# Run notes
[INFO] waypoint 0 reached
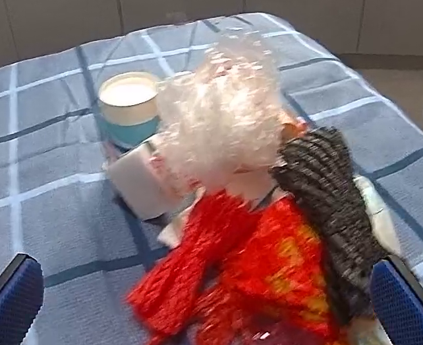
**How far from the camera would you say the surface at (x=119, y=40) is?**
57.6 cm.

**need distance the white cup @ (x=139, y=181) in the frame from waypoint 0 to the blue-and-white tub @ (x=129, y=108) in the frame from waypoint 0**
5.8 cm.

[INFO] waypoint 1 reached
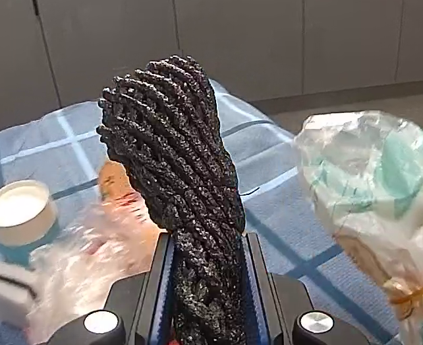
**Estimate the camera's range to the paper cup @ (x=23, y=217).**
26.1 cm.

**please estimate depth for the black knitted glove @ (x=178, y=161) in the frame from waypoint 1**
13.0 cm.

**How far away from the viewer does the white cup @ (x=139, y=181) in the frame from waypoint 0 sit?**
30.5 cm.

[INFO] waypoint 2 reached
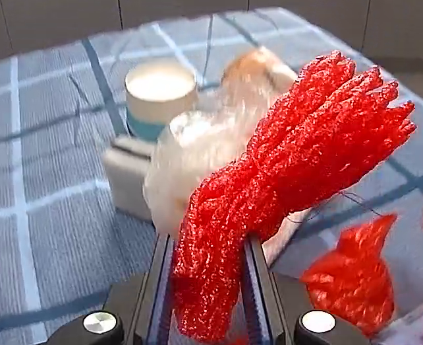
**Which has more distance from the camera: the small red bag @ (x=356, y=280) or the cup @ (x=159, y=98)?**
The cup.

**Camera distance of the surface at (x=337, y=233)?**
28.4 cm.

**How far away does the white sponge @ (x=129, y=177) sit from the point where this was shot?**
26.8 cm.

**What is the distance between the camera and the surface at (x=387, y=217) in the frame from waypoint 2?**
22.0 cm.

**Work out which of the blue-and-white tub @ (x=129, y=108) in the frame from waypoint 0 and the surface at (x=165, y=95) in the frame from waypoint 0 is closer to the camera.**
The surface at (x=165, y=95) in the frame from waypoint 0.

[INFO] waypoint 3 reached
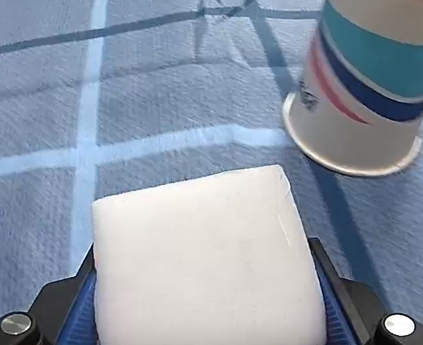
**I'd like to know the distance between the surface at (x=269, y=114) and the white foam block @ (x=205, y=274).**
11.2 cm.

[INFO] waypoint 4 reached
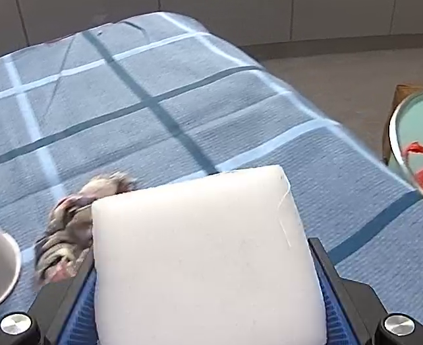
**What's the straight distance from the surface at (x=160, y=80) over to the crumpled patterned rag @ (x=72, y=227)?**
20.0 cm.

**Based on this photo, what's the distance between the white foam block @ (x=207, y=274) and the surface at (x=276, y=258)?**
1.7 cm.

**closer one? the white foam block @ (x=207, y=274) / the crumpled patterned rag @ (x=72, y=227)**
The white foam block.

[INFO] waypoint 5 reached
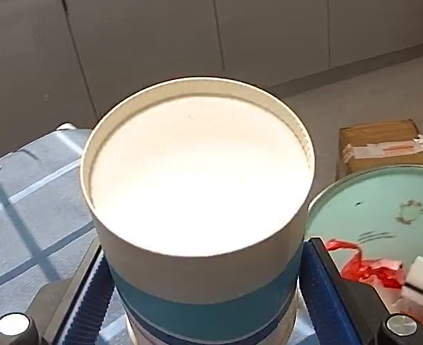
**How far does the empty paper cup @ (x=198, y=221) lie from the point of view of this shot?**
7.8 cm.

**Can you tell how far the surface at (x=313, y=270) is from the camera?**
10.4 cm.

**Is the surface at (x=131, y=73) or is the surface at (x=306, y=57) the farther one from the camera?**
The surface at (x=306, y=57).

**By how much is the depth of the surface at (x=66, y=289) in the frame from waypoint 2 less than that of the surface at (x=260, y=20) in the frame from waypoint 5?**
95.1 cm.

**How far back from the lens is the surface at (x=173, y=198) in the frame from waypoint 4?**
10.6 cm.

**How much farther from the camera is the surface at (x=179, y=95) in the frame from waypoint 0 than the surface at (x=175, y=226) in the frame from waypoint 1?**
13.0 cm.

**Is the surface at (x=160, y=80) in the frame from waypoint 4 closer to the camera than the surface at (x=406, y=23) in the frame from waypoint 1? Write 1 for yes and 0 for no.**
1

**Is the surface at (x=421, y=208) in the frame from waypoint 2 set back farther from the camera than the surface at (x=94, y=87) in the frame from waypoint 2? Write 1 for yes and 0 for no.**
0

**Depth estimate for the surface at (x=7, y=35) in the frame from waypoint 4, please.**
108.2 cm.

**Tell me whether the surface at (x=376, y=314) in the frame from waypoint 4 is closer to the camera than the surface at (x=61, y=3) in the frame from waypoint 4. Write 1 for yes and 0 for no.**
1

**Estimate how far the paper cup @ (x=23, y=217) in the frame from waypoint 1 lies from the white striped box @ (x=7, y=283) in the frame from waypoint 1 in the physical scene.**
4.9 cm.

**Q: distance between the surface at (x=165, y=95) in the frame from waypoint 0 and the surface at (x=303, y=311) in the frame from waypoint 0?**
15.5 cm.

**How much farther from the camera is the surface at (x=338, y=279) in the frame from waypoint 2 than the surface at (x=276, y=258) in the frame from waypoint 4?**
11.4 cm.

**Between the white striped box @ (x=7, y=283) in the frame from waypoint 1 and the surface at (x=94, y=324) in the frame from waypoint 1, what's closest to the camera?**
The surface at (x=94, y=324) in the frame from waypoint 1.

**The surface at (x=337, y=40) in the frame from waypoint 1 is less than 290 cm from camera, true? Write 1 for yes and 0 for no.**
1

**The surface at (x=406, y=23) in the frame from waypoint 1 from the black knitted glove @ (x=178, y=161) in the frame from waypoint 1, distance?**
149.0 cm.

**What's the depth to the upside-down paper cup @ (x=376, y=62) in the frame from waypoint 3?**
13.4 cm.

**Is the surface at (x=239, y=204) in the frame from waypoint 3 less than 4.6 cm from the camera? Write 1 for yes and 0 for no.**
0

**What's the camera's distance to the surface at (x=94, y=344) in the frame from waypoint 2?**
7.0 cm.

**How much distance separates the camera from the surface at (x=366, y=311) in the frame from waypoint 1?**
27.1 cm.

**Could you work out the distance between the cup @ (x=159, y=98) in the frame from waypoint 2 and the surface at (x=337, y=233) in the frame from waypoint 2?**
15.8 cm.

